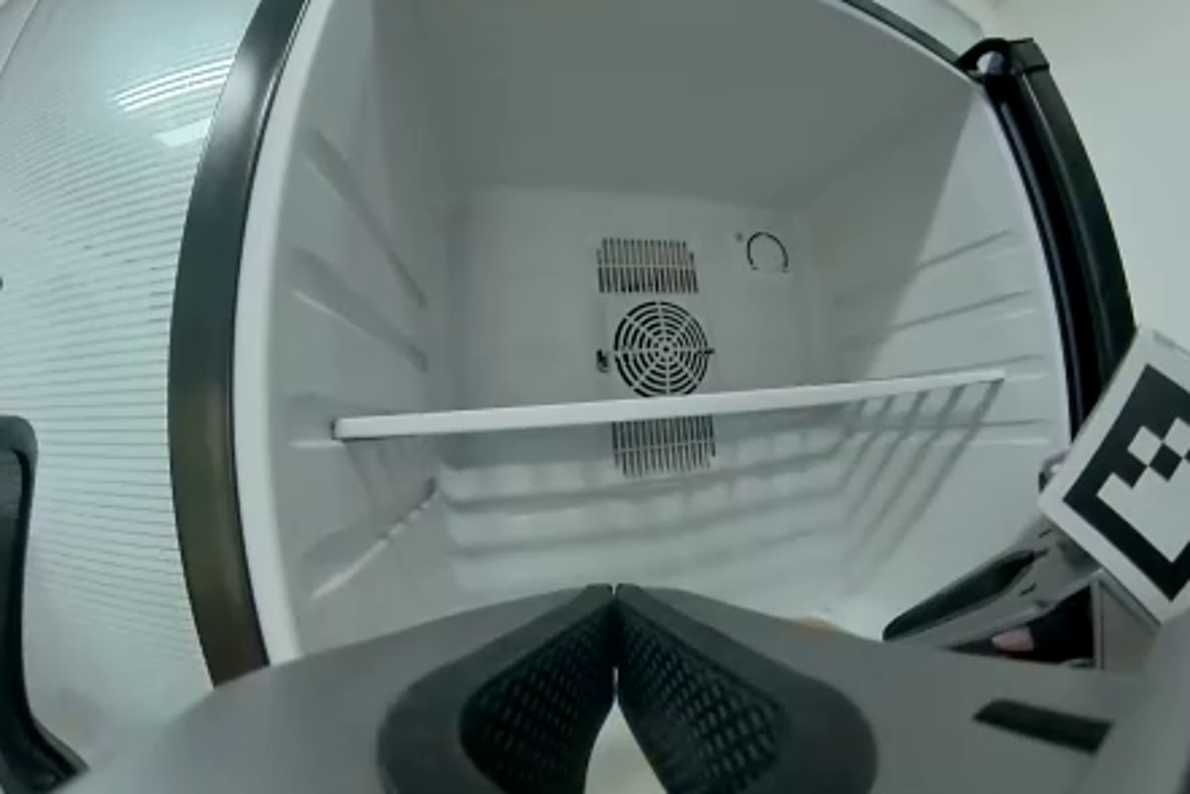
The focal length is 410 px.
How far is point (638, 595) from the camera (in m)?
0.101
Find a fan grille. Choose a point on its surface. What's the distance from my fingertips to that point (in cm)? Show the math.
Where the fingertips would meet: pixel (636, 570), depth ≈ 11.0 cm
Fan grille: pixel (665, 352), depth ≈ 32.0 cm
Ahead = object depth − fingertip depth = 32.0 − 11.0 = 21.0 cm
Right of the fingertips ≈ 3.7 cm
Down from the fingertips ≈ -7.7 cm
Straight-line distance = √(ahead² + right² + down²) = √(21.0² + 3.7² + (-7.7)²) = 22.7 cm
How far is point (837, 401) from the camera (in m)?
0.159
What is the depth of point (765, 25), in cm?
16.6
